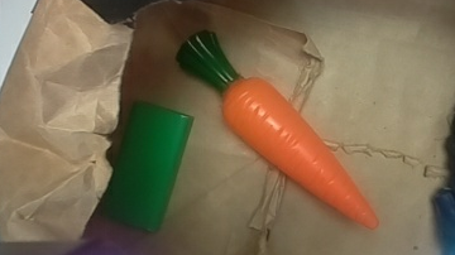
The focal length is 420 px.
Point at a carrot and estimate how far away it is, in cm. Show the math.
Position in the image: (257, 111)
Edge pixels: (185, 41), (372, 228)
Size in the image = sqrt((372 - 185)^2 + (228 - 41)^2) = 264 px
True size: about 13.0 cm
Distance from the camera = focal length * true size / size in the image = 420 * 13.0 / 264 = 20.7 cm
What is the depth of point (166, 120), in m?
0.211
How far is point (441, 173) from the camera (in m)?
0.225
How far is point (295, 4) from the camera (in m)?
0.219
